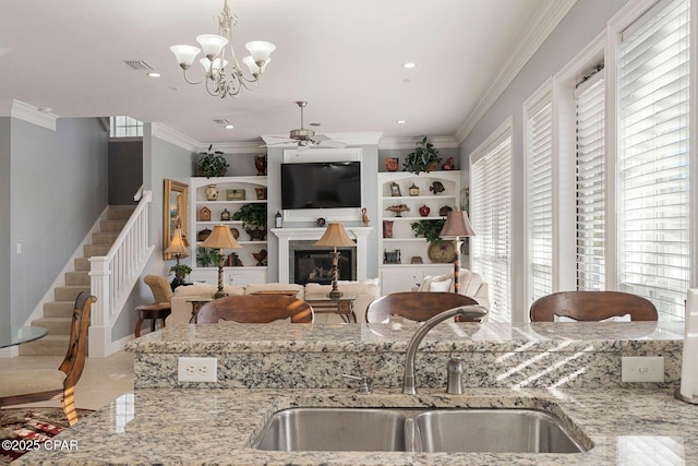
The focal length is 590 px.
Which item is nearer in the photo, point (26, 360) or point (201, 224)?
point (26, 360)

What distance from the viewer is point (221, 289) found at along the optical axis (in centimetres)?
531

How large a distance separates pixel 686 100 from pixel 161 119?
6431mm

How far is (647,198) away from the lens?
9.16ft

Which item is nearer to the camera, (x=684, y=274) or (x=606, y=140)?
(x=684, y=274)

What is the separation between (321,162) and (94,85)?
375 cm

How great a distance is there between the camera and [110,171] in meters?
9.23

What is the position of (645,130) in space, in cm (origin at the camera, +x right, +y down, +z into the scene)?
(139, -48, 279)

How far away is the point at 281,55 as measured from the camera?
494 cm

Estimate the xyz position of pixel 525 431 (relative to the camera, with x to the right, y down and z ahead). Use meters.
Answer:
(0.42, 0.48, 1.42)

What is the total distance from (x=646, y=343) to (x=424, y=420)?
23.8 inches

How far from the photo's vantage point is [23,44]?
4.60m

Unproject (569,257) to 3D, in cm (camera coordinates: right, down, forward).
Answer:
(146, 16, 392)

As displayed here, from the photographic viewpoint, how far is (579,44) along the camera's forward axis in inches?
141

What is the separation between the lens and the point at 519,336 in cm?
163

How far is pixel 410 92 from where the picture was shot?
6.24 m

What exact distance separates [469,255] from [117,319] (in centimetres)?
457

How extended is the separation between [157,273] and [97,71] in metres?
3.33

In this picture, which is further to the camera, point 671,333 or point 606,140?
point 606,140

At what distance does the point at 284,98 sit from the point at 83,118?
11.1 ft

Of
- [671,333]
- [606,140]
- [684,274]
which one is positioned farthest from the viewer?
[606,140]

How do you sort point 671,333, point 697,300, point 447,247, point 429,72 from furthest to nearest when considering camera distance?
1. point 447,247
2. point 429,72
3. point 671,333
4. point 697,300

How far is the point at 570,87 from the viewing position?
396 centimetres
